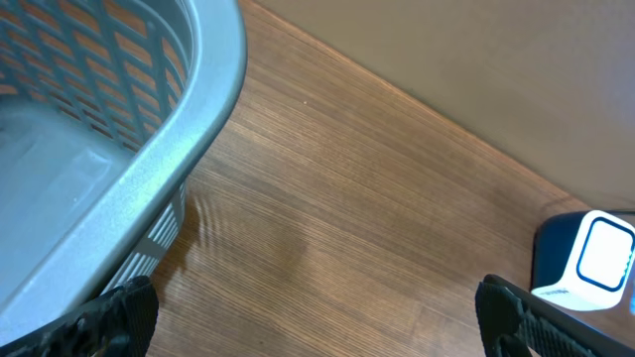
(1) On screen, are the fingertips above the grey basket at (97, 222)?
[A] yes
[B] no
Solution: B
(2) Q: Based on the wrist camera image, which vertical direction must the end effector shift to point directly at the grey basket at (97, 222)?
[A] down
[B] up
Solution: B
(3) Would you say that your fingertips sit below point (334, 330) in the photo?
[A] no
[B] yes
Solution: A
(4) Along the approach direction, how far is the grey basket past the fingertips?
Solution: 0.007 m
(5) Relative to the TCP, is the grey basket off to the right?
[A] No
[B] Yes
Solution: A
